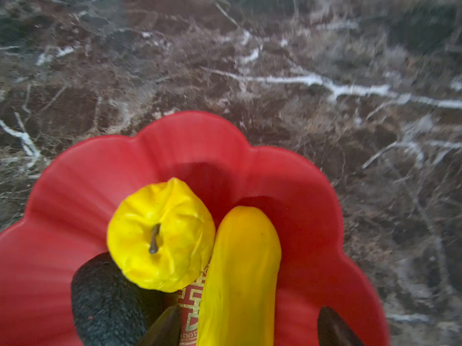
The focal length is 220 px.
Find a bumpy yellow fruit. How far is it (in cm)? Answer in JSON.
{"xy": [160, 236], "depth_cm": 12.4}
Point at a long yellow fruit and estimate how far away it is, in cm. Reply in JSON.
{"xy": [238, 297], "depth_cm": 12.1}
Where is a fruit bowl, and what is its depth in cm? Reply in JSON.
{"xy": [13, 334], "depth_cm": 14.3}
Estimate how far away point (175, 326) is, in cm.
8.8
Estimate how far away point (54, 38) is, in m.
0.254
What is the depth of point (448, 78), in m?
0.216
